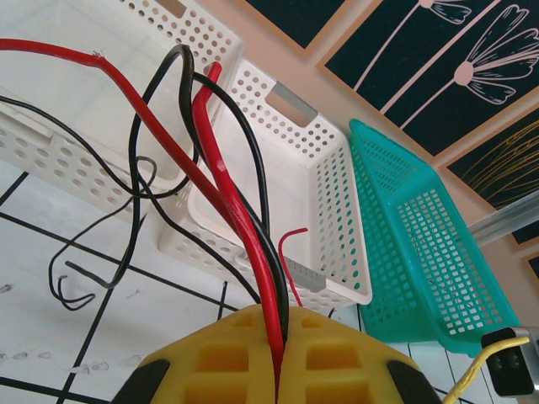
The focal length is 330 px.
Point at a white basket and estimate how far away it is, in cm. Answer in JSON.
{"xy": [307, 160], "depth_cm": 54.9}
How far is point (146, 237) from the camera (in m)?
0.309
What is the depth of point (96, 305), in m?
0.252
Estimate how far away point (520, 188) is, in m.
0.728
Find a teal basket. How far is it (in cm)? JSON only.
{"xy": [436, 292], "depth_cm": 56.6}
